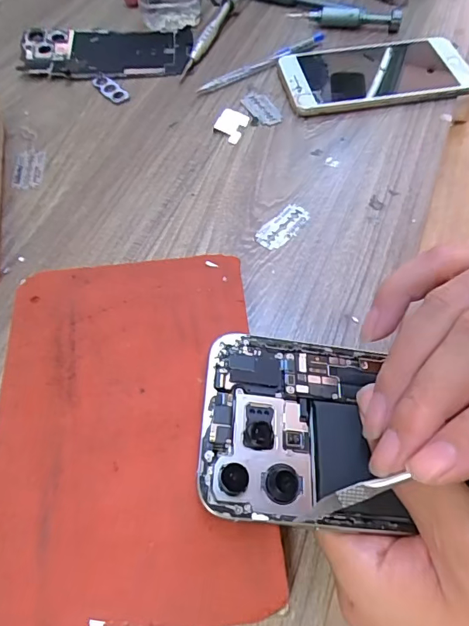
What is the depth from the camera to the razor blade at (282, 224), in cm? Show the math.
Edges: (260, 245), (304, 209)
Real size parallel to the image plane: about 3.8 cm
Size in pixels = sqrt((304 - 260)^2 + (245 - 209)^2) = 57 px
Focal length: about 450 px
Depth = focal length * real size / size in pixels = 450 * 3.8 / 57 = 30.0 cm
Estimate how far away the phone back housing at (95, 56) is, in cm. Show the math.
Edges: (20, 54), (190, 53)
Real size parallel to the image plane: about 15.7 cm
Size in pixels = sqrt((190 - 20)^2 + (54 - 53)^2) = 170 px
Depth = focal length * real size / size in pixels = 450 * 15.7 / 170 = 41.6 cm
